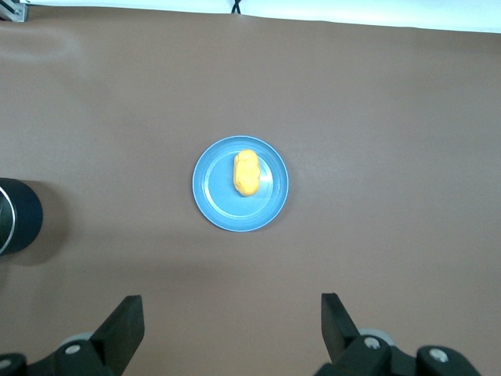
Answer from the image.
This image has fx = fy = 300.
The straight-line distance between the plate near [220, 200] and the potato near [246, 173] is 0.085 metres.
The real-world width of the potato is close to 0.054 metres.
The longest side of the potato is approximately 0.093 metres.
From the viewpoint of this photo, the plate is 0.637 metres away.
In this image, the depth of the potato is roughly 0.604 metres.
